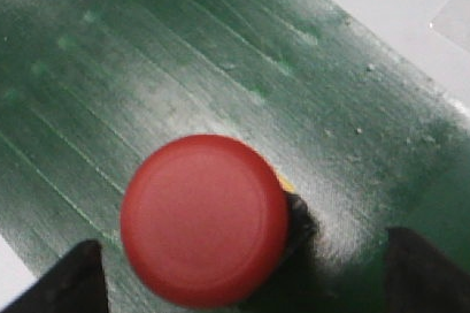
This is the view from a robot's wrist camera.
* **gripper opening for the red button:** 4.0 centimetres.
* **camera depth of the red button:** 13.2 centimetres.
